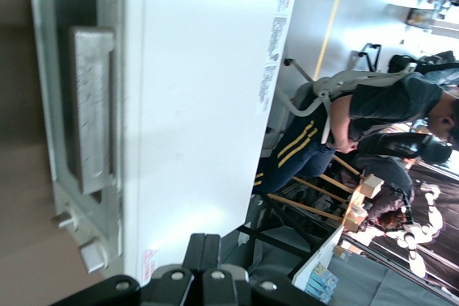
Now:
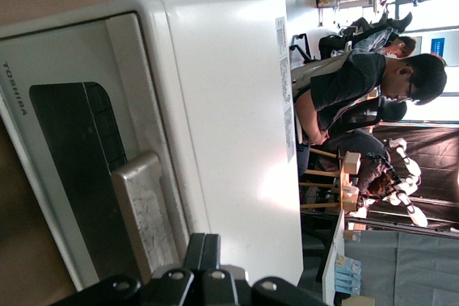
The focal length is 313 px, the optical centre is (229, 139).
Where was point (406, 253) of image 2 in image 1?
[388, 292]
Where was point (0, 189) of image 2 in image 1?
[15, 41]
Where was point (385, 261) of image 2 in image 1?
[363, 290]
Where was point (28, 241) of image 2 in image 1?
[25, 94]
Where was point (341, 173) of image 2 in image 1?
[355, 191]
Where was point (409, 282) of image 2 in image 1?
out of view
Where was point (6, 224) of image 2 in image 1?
[11, 71]
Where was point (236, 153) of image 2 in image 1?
[189, 68]
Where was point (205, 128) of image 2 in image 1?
[160, 28]
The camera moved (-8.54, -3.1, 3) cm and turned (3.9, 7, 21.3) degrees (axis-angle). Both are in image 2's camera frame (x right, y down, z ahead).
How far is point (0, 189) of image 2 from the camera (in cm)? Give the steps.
Same point in image 1: (15, 41)
Lens distortion: small
Corrected for the turn = (15, 41) rotated by (-3.9, -7, -21.3) degrees = (-63, 154)
Shift in x = -63 - 0 = -63 px
Pixels from centre = -63 - 229 = -292 px
Depth = (focal length * move right - pixels from centre * move ahead) / shift = (313 * (-8.54) - (-292) * 3) / (-63) = (-2673.02 - (-876)) / (-63) = -1797.02 / (-63) = 28.5 cm
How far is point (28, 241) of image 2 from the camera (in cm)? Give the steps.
Same point in image 1: (25, 94)
Lens distortion: small
Corrected for the turn = (25, 94) rotated by (-3.9, -7, -21.3) degrees = (-33, 204)
Shift in x = -33 - 28 = -61 px
Pixels from centre = -33 - 229 = -262 px
Depth = (focal length * move right - pixels from centre * move ahead) / shift = (313 * (-8.54) - (-262) * 3) / (-61) = (-2673.02 - (-786)) / (-61) = -1887.02 / (-61) = 30.9 cm
